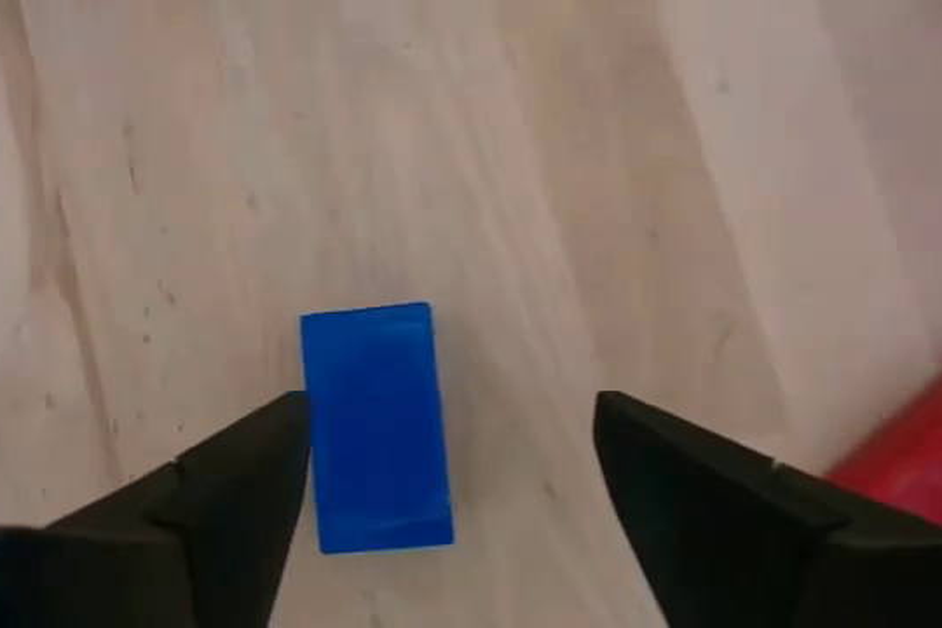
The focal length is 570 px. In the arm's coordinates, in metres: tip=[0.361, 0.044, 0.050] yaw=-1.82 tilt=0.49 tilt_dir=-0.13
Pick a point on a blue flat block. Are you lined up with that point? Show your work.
Blue flat block: pixel (379, 428)
Going straight down, the gripper lands at: (446, 407)
Gap right in the picture ≈ -0.016 m
Gap up in the picture ≈ -0.004 m
Picture right, in the arm's axes = (cos(yaw), sin(yaw)) = (cos(-1.82), sin(-1.82)) = (-0.247, -0.969)
Picture up, in the arm's axes = (-sin(yaw), cos(yaw)) = (0.969, -0.247)
Move = gap right * picture right + gap up * picture up = -0.016 * (-0.247, -0.969) + (-0.004) * (0.969, -0.247) = (0.000, 0.016) m
Goal = tip + move = (0.361, 0.044) + (0.000, 0.016) = (0.361, 0.060) m
Length of the move = sqrt(0.000^2 + 0.016^2) = 0.016 m
Lined up (within 0.02 m)? 0.016 < 0.02, so yes
